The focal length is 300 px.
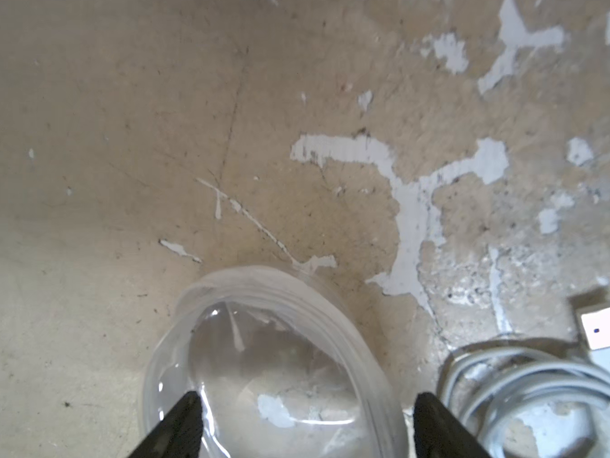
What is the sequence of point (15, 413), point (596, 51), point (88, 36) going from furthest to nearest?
point (15, 413)
point (88, 36)
point (596, 51)

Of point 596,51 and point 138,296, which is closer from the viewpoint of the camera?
point 596,51

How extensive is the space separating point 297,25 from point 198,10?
3.5 centimetres

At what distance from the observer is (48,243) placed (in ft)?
0.417

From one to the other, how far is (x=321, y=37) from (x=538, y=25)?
6.7 centimetres

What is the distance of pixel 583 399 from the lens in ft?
0.322

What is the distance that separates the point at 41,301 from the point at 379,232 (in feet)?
0.474

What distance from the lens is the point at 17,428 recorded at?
14.2 cm

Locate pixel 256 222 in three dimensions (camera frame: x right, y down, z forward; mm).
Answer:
(-18, -2, 114)

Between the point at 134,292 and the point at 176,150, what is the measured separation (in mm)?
57

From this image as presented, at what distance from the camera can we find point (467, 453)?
0.068 m

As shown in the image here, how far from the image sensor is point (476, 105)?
3.91 inches

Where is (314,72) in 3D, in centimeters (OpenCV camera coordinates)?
(0.3, -5.0, 10.5)

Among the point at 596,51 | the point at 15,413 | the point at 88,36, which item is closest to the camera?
the point at 596,51

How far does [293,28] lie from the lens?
0.104 meters

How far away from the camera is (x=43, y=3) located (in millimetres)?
115

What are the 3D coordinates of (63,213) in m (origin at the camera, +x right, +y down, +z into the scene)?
(-0.097, -0.006, 0.124)

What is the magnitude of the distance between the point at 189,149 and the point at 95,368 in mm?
99

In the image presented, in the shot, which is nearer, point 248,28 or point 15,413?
point 248,28

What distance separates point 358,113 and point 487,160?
0.045 metres

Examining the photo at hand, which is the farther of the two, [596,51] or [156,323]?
[156,323]

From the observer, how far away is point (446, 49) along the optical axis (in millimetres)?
99

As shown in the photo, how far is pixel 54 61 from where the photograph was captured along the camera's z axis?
0.117 m
